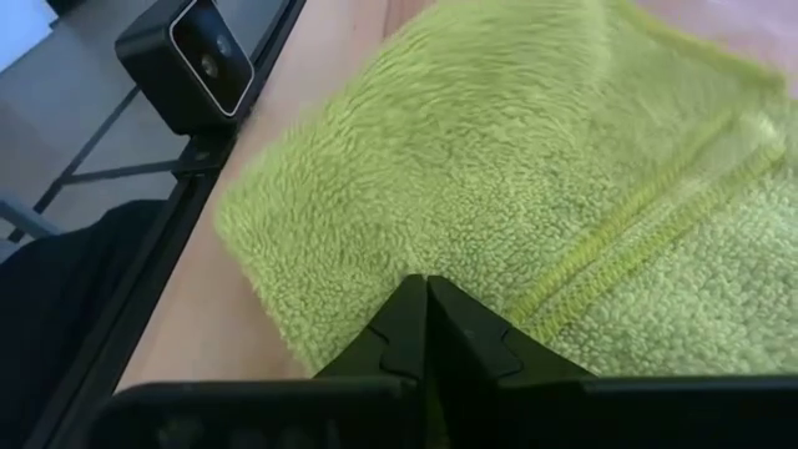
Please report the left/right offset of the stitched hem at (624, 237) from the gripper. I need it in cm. Right by 5.1 cm
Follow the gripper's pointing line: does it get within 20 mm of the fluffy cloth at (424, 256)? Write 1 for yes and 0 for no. 1
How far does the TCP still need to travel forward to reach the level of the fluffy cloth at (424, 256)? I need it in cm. Around 1.0 cm
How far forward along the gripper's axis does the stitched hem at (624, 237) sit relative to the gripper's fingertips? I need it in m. Around 0.006 m
